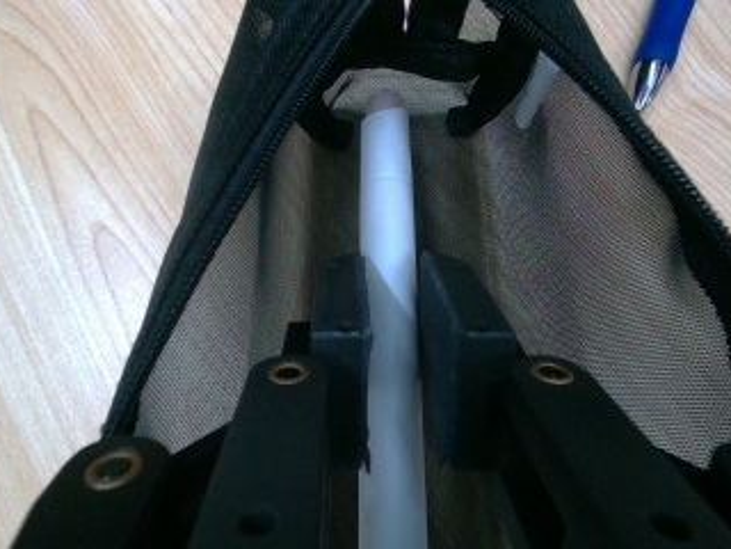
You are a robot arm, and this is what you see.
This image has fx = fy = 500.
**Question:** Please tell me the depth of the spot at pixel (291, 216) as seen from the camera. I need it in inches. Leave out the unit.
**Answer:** 5.8

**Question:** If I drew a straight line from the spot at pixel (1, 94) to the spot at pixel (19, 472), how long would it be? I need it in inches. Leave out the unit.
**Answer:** 4.8

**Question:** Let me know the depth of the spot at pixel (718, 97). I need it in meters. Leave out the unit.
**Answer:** 0.162

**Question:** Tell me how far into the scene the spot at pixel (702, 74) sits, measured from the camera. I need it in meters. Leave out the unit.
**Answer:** 0.164

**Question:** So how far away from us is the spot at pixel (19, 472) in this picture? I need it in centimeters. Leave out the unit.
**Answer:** 13.2

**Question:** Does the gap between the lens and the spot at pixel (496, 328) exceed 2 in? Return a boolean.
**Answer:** True

